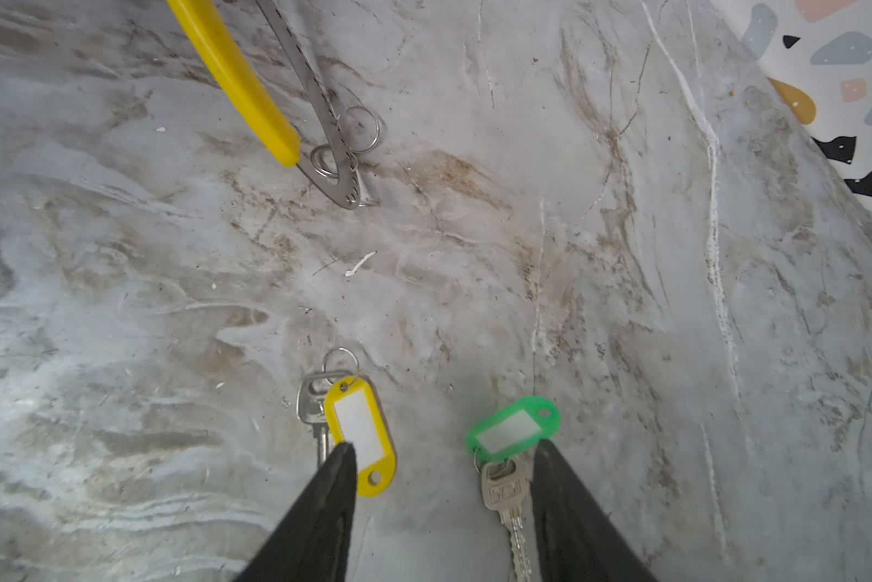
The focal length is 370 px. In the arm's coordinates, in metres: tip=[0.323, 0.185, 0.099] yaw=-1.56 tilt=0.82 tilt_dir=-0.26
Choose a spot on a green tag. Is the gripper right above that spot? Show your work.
Green tag: at (514, 430)
Going straight down, the gripper lands at: (389, 423)
Error right in the image ~ 0.054 m
Error up in the image ~ -0.003 m
Image right, in the arm's axes = (cos(yaw), sin(yaw)) = (cos(-1.56), sin(-1.56)) = (0.011, -1.000)
Image up, in the arm's axes = (-sin(yaw), cos(yaw)) = (1.000, 0.011)
Move = error right * image right + error up * image up = 0.054 * (0.011, -1.000) + (-0.003) * (1.000, 0.011) = (-0.002, -0.054) m
Target = tip + move = (0.323, 0.185) + (-0.002, -0.054) = (0.321, 0.131) m
Distance to move = sqrt((-0.002)**2 + (-0.054)**2) = 0.054 m
Lined up (within 0.02 m)? 0.054 >= 0.02, so no
